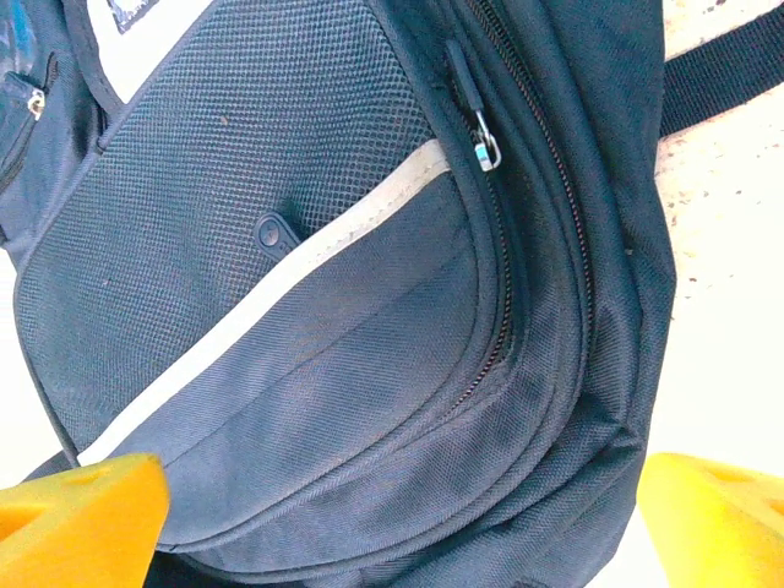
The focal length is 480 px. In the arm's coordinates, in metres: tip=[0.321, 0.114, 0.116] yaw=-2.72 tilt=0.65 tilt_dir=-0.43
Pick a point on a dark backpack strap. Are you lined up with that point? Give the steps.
Dark backpack strap: pixel (739, 66)
Going straight down, the gripper lands at: (482, 414)
Error right in the image ≈ 0.073 m
Error up in the image ≈ 0.107 m
Image right, in the arm's axes = (cos(yaw), sin(yaw)) = (cos(-2.72), sin(-2.72)) = (-0.912, -0.409)
Image up, in the arm's axes = (-sin(yaw), cos(yaw)) = (0.409, -0.912)
Move = error right * image right + error up * image up = 0.073 * (-0.912, -0.409) + 0.107 * (0.409, -0.912) = (-0.023, -0.127) m
Target = tip + move = (0.321, 0.114) + (-0.023, -0.127) = (0.298, -0.013) m
Distance to move = sqrt((-0.023)^2 + (-0.127)^2) = 0.129 m
Lined up (within 0.02 m)? 0.129 >= 0.02, so no
